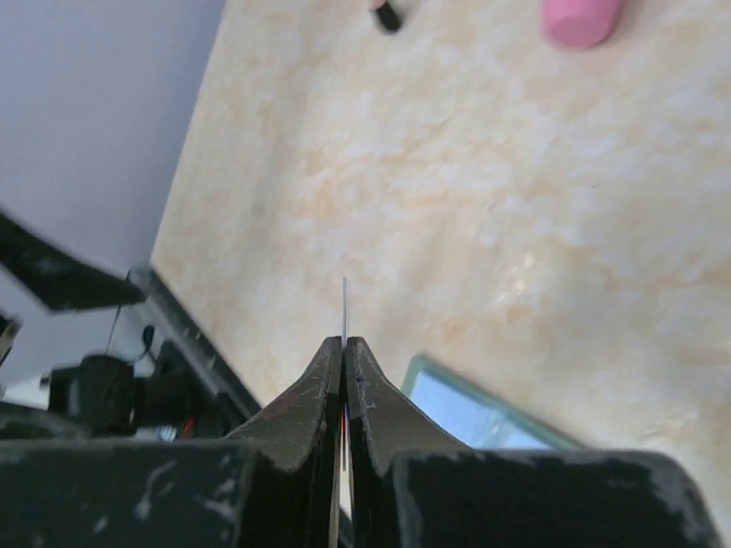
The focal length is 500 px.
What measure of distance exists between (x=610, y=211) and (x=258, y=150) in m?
0.398

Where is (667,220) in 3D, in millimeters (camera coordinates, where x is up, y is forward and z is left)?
(28, 258, -157)

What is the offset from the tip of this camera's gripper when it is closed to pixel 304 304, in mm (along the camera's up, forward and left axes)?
(-7, 318, 52)

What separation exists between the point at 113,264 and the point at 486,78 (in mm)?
664

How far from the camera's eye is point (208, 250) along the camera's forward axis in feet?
2.035

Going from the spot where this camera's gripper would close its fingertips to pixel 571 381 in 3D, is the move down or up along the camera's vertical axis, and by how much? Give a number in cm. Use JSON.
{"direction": "down", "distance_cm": 4.0}

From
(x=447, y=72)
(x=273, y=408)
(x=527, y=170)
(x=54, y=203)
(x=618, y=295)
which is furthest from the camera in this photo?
(x=54, y=203)

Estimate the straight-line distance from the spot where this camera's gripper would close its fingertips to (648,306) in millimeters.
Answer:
189

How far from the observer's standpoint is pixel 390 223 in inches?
15.75

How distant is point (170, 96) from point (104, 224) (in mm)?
219

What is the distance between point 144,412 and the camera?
538mm

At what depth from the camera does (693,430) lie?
0.779ft

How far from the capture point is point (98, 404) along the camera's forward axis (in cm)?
49.0

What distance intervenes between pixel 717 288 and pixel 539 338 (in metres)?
0.094

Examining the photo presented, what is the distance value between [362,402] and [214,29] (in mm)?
785

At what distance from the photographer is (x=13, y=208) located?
0.670 m

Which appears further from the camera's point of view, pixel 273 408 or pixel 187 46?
pixel 187 46

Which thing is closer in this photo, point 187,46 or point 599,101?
point 599,101

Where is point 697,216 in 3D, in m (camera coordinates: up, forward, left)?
(0.029, 0.248, -0.167)

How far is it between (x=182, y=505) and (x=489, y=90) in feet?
1.187

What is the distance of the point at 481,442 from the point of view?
0.308 m

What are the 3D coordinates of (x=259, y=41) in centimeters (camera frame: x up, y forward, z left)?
(28.0, 59.4, 12.8)

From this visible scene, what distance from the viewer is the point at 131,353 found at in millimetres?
759

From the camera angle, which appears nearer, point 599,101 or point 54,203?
point 599,101

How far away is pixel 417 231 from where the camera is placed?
0.378m

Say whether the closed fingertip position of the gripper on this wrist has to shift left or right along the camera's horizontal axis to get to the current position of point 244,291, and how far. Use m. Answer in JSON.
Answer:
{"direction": "left", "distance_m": 0.128}

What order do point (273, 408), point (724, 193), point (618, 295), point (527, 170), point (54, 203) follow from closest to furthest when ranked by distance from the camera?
point (273, 408)
point (724, 193)
point (618, 295)
point (527, 170)
point (54, 203)
